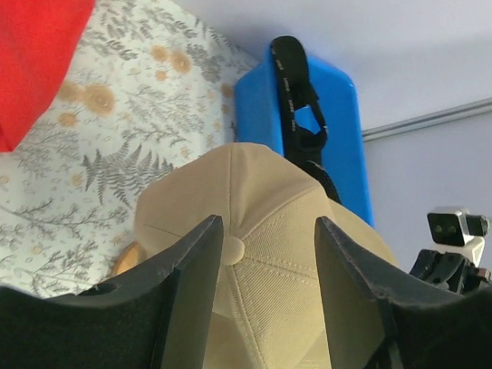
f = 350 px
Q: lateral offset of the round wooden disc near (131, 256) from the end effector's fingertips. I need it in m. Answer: For the round wooden disc near (131, 256): 0.192 meters to the left.
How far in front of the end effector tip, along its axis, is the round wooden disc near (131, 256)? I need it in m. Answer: Around 0.145 meters forward.
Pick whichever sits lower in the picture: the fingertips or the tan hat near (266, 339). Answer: The tan hat near (266, 339) is lower in the picture.
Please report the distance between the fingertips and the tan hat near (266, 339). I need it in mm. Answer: I estimate 84 millimeters.
